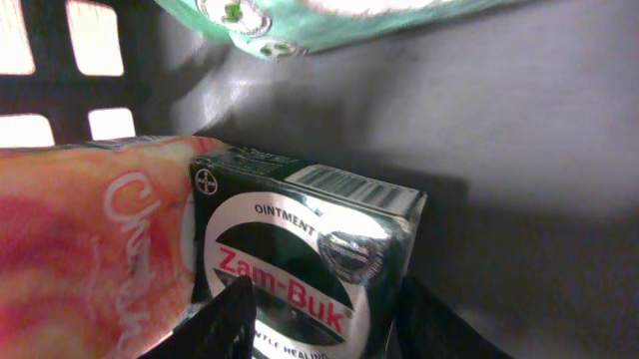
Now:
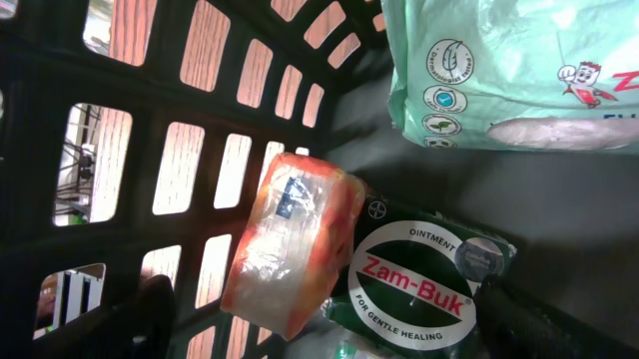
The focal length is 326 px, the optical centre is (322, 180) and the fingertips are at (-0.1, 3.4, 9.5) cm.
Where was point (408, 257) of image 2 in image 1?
[265, 246]
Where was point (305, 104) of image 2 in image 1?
[69, 38]
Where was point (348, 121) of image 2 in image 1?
[192, 45]
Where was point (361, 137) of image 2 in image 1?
[216, 66]
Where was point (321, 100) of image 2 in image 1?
[118, 25]
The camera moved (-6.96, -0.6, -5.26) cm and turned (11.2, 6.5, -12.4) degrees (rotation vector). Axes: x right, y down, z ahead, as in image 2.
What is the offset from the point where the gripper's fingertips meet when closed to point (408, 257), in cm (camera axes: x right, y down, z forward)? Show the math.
In image 1: (265, 246)
Lens distortion: small
Corrected for the turn = (265, 246) rotated by (-11.2, -6.5, 12.4) degrees = (200, 299)
Disparity in x = 200 - 408 = -208 px
Pixels from centre = 200 - 322 = -122 px
Depth = (focal length * move right - pixels from centre * move ahead) / disparity = (326 * (-6.96) - (-122) * (-5.26)) / (-208) = (-2268.96 - 641.72) / (-208) = -2910.68 / (-208) = 14.0 cm
Right of the camera = (x - centre x) * depth / focal length = (408 - 322) * 14.0 / 326 = 3.7 cm
Down from the camera = (y - centre y) * depth / focal length = (257 - 180) * 14.0 / 326 = 3.3 cm
From the fingertips = (right, down, depth) - fingertips = (3.7, 3.3, 14.0) - (-0.1, 3.4, 9.5) = (3.8, -0.1, 4.5) cm
Between the fingers? no
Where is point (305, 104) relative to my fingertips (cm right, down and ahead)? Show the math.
In image 1: (69, 38)
Lens distortion: small
Corrected for the turn = (69, 38) rotated by (-11.2, -6.5, 12.4) degrees = (60, 45)
Disparity in x = 60 - 305 = -245 px
Pixels from centre = 60 - 322 = -262 px
Depth = (focal length * move right - pixels from centre * move ahead) / disparity = (326 * (-6.96) - (-262) * (-5.26)) / (-245) = (-2268.96 - 1378.12) / (-245) = -3647.08 / (-245) = 14.9 cm
Right of the camera = (x - centre x) * depth / focal length = (305 - 322) * 14.9 / 326 = -0.8 cm
Down from the camera = (y - centre y) * depth / focal length = (104 - 180) * 14.9 / 326 = -3.5 cm
From the fingertips = (right, down, depth) - fingertips = (-0.8, -3.5, 14.9) - (-0.1, 3.4, 9.5) = (-0.7, -6.9, 5.4) cm
Between the fingers? no
